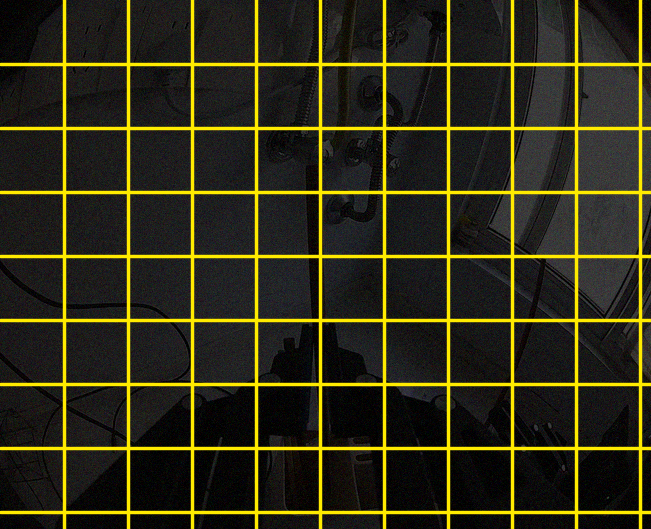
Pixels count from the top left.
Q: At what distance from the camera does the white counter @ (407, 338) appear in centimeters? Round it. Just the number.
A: 55
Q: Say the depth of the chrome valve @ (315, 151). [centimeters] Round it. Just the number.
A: 23
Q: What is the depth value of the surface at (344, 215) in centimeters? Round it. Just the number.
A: 41
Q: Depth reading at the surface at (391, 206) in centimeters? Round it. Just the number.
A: 56
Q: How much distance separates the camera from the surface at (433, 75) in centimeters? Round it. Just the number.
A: 39
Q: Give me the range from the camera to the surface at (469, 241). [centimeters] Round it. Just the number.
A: 50
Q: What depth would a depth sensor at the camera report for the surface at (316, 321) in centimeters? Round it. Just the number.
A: 12
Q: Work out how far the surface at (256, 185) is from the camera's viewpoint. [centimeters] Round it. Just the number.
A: 29
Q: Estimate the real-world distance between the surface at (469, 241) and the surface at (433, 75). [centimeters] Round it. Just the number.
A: 39
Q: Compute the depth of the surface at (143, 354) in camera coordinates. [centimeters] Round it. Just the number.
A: 28
